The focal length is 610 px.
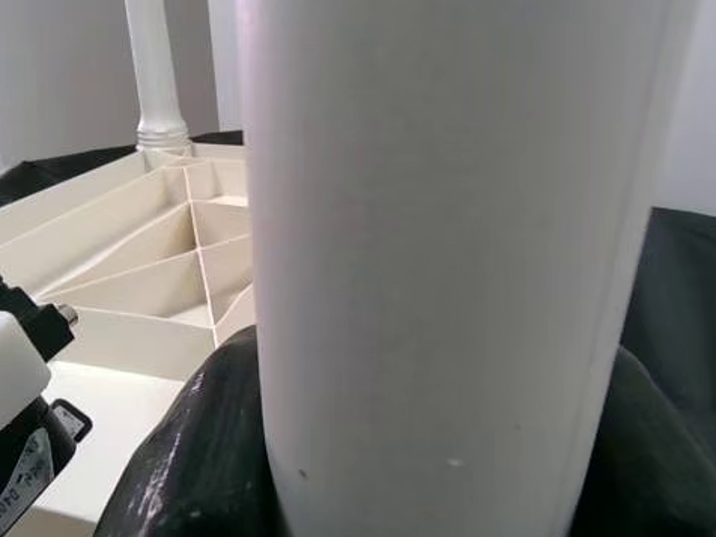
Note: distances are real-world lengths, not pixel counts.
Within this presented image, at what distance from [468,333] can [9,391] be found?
87mm

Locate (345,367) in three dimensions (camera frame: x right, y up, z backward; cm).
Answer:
(-0.1, -0.9, -5.4)

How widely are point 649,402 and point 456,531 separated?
2.5cm

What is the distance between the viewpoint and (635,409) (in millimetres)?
62

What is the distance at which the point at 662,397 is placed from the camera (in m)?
0.065

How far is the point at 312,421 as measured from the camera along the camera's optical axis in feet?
0.185

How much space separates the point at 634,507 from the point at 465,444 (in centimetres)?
1.7

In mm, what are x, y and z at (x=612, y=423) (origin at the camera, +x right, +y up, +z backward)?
(26, -16, -61)

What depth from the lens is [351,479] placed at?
56 millimetres

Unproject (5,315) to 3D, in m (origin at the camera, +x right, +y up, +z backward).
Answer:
(-0.063, -0.008, -0.107)

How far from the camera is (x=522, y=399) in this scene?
0.053 meters

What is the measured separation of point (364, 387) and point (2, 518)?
82 millimetres

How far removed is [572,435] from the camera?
2.24 inches

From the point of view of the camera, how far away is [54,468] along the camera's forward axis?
0.110 metres

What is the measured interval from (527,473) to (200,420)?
32mm

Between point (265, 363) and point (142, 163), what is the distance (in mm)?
553

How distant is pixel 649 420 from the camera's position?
61 millimetres

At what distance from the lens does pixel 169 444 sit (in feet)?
0.197
